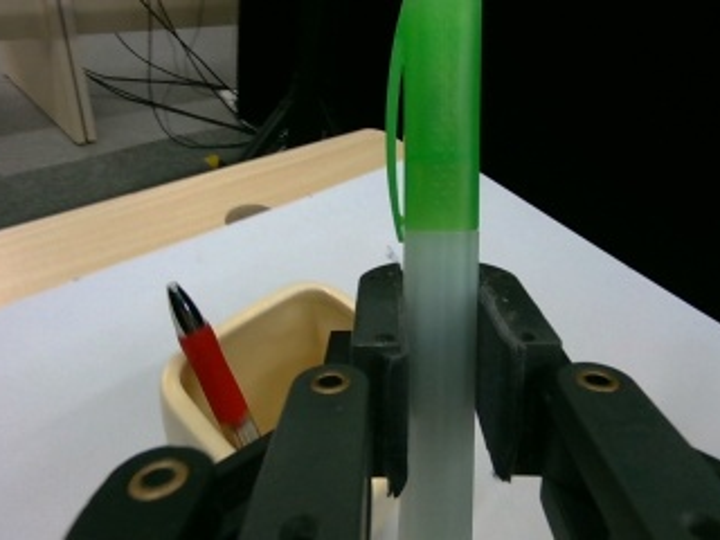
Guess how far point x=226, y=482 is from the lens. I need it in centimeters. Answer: 6.5 cm.
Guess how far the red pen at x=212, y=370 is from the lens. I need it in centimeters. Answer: 16.8 cm.
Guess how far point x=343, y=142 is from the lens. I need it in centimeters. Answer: 58.0 cm.
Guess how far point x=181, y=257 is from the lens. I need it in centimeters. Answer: 36.7 cm.
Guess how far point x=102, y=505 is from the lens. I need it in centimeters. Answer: 5.4 cm.
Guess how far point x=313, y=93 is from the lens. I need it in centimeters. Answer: 142.5 cm.
